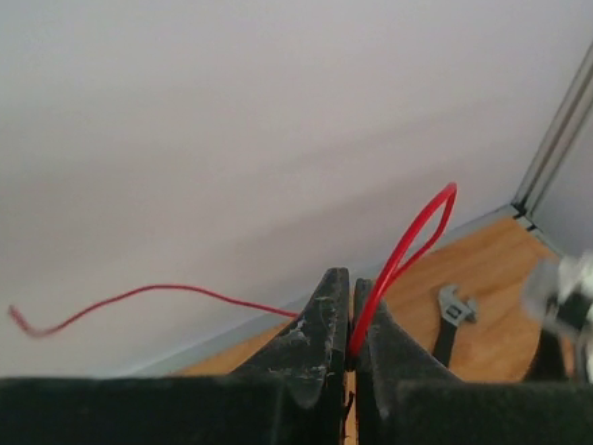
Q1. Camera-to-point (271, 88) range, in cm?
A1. 42.4 cm

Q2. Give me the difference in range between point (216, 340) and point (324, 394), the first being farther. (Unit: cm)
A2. 53.9 cm

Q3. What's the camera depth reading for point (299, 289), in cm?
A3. 66.0 cm

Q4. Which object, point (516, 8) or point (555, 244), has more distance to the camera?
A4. point (555, 244)

